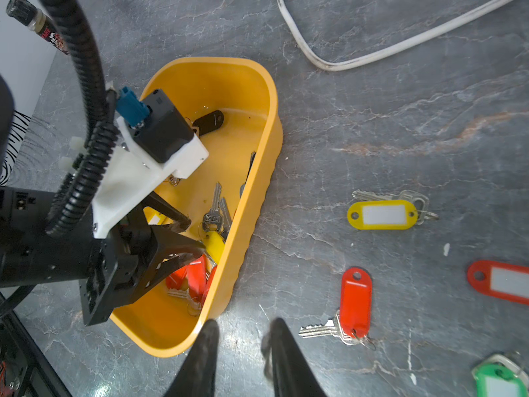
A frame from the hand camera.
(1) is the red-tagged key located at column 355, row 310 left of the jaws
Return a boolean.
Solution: false
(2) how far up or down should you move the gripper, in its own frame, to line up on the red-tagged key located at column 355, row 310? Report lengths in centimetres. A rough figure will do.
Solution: 7 centimetres down
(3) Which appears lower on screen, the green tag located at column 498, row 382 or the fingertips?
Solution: the green tag located at column 498, row 382
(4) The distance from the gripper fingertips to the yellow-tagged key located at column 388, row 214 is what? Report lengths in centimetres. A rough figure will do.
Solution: 15 centimetres
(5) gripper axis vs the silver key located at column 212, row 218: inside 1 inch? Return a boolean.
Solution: false
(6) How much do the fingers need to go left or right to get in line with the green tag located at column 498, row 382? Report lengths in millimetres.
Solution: 156 millimetres right
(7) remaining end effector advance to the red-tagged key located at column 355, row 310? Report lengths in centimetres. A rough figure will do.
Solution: 6 centimetres
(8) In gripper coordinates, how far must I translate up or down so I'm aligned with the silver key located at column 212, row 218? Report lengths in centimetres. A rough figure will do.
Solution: 4 centimetres down
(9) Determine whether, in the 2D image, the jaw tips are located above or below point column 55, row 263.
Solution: below
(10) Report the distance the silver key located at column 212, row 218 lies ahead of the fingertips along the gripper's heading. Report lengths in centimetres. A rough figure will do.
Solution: 15 centimetres
